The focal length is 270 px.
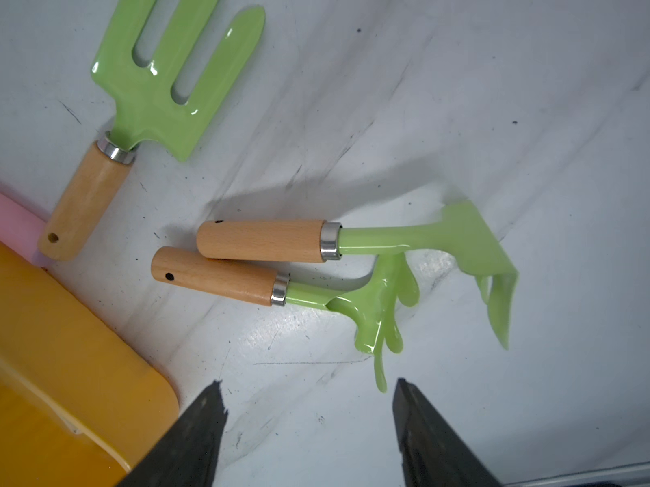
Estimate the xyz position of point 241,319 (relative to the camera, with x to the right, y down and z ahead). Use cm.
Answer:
(-6.2, 5.2, 20.0)

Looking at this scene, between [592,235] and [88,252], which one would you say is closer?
[592,235]

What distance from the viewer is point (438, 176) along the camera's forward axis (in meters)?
0.155

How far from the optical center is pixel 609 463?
0.207 meters

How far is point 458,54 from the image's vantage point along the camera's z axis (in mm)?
137

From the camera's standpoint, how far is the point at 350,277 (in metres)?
0.180

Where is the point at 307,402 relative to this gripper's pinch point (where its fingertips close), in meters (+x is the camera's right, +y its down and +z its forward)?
(-0.011, 0.069, 0.124)

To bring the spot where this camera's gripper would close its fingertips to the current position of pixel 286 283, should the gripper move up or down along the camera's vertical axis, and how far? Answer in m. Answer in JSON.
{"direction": "up", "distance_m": 0.027}

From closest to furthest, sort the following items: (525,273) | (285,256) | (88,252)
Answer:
(285,256), (525,273), (88,252)

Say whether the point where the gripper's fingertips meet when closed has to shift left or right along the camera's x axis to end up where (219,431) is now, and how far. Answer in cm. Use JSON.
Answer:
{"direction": "left", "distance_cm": 3.1}

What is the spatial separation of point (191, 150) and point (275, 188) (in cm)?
5.4

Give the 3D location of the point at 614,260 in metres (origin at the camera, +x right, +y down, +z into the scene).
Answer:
(0.162, 0.009, 0.161)

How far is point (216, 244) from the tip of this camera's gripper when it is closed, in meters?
0.098

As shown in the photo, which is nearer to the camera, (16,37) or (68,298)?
(16,37)

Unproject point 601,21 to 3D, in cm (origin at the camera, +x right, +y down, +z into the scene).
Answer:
(12.3, -9.3, 12.8)

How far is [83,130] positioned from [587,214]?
11.81 inches

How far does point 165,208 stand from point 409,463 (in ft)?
0.597

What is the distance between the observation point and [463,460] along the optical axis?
6.5 cm

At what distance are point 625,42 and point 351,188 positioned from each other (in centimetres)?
13.6

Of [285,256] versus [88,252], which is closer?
[285,256]

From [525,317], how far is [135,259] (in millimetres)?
266

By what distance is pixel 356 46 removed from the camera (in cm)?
13.9

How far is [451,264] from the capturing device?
0.171m

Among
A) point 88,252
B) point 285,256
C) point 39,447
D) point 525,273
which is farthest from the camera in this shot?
point 39,447

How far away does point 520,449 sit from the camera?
0.211 metres

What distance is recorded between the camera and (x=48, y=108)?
0.164 meters

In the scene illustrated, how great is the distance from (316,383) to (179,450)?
16.1 centimetres
